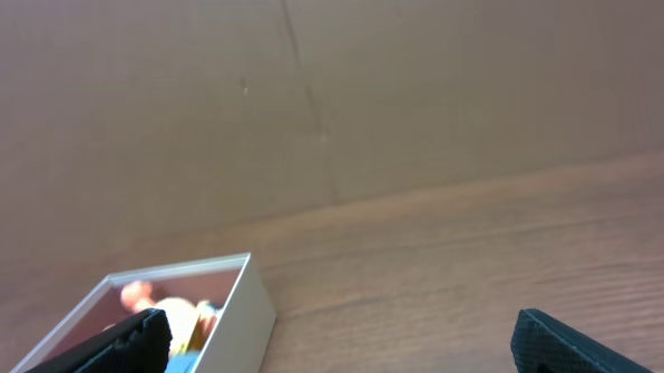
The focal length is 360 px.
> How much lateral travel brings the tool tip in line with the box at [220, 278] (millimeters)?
136 left
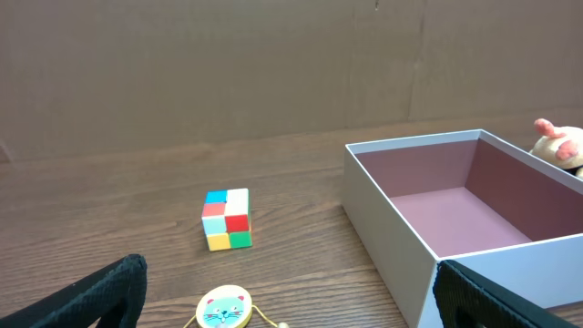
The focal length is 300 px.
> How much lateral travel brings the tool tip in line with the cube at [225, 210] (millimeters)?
73 left
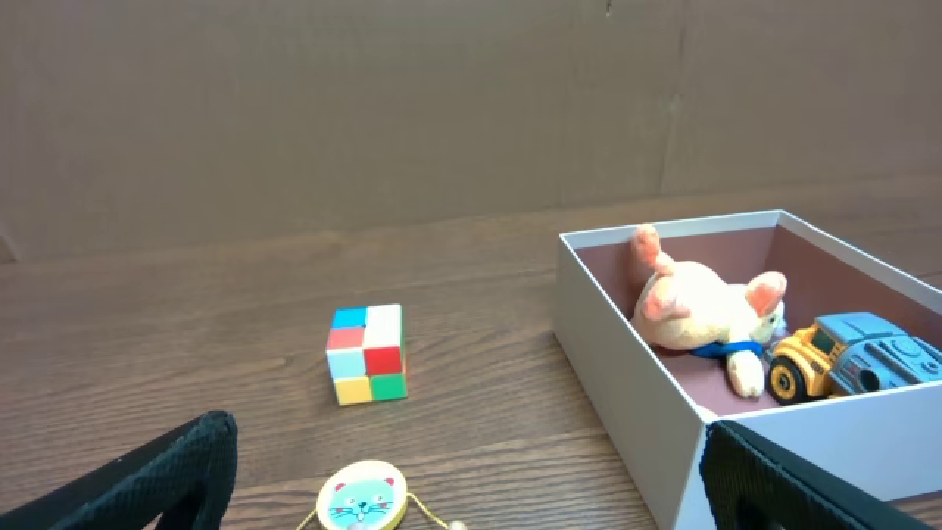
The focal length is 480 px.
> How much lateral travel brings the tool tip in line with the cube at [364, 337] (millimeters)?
73 left
